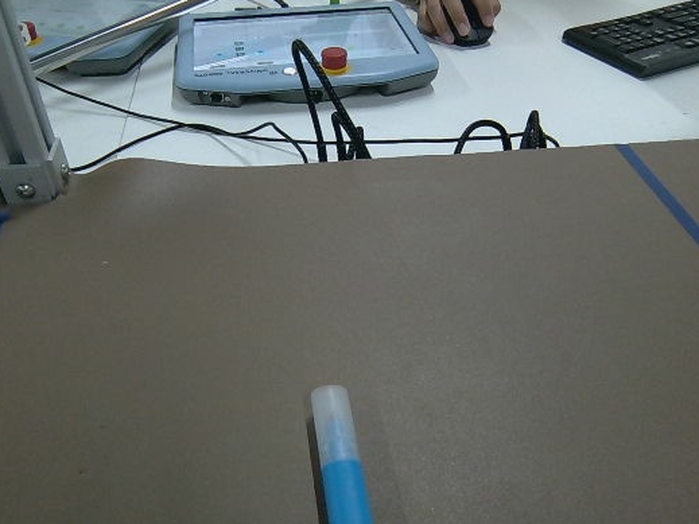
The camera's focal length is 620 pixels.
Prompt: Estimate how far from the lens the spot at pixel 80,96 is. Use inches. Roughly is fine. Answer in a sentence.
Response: The spot at pixel 80,96 appears at a camera distance of 28 in.

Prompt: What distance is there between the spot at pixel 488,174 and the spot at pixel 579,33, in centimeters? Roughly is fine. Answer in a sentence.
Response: The real-world distance between the spot at pixel 488,174 and the spot at pixel 579,33 is approximately 55 cm.

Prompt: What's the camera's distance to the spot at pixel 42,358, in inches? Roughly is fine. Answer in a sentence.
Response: The distance from the camera to the spot at pixel 42,358 is 11 in.

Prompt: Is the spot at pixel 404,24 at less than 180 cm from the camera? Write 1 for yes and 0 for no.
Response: 1

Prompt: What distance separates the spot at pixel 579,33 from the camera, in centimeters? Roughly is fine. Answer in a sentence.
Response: The depth of the spot at pixel 579,33 is 85 cm.

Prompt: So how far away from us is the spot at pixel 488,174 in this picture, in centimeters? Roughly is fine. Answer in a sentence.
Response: In camera coordinates, the spot at pixel 488,174 has a depth of 41 cm.

